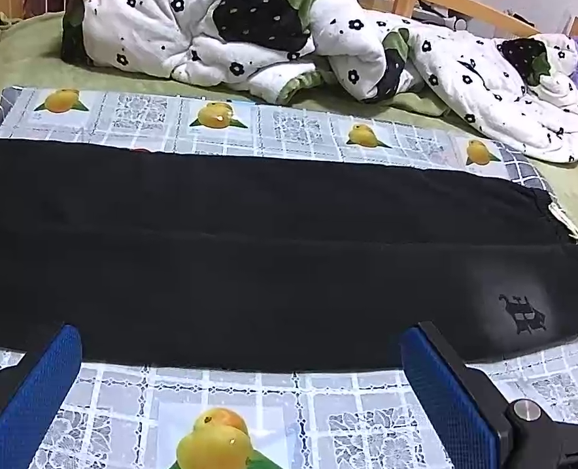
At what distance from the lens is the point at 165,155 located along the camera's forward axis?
489 mm

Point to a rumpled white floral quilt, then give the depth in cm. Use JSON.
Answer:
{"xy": [314, 47], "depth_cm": 66.8}

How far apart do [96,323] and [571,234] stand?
26.95 inches

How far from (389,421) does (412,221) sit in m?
0.278

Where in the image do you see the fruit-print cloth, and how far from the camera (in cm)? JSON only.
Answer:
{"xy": [223, 445], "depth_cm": 26.3}

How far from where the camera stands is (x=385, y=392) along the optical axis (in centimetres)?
33.0

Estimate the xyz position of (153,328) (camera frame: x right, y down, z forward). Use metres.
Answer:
(-0.111, 0.079, 0.315)

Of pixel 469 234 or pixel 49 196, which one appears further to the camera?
pixel 469 234

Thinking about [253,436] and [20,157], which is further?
[20,157]

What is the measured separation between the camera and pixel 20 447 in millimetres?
66

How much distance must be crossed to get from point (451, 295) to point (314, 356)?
6.74 inches

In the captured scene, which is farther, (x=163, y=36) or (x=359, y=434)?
(x=163, y=36)

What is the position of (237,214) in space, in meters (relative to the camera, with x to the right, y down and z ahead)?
(-0.057, -0.022, 0.449)

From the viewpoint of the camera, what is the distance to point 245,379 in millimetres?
313

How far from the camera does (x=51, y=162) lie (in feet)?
1.390

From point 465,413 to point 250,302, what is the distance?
0.927 ft

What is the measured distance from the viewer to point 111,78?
653mm

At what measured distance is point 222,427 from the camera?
0.903ft

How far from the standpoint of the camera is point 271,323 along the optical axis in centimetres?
34.6
